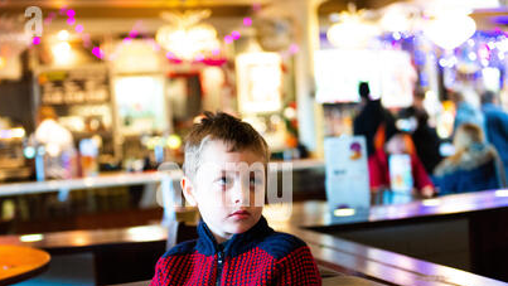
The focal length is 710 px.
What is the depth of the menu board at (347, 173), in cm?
324.8
